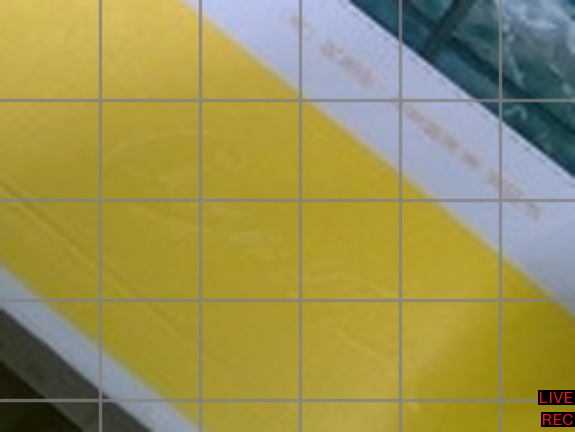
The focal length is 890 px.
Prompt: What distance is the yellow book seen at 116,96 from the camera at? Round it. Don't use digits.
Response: nine centimetres

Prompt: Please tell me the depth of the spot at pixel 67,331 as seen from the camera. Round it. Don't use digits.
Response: eight centimetres

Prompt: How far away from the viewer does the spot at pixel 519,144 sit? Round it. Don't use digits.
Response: ten centimetres

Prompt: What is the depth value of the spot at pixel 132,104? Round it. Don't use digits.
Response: nine centimetres

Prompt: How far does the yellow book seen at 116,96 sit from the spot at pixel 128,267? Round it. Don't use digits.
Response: two centimetres

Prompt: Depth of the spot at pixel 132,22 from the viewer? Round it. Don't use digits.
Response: nine centimetres

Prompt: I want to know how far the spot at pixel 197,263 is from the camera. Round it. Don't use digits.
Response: eight centimetres

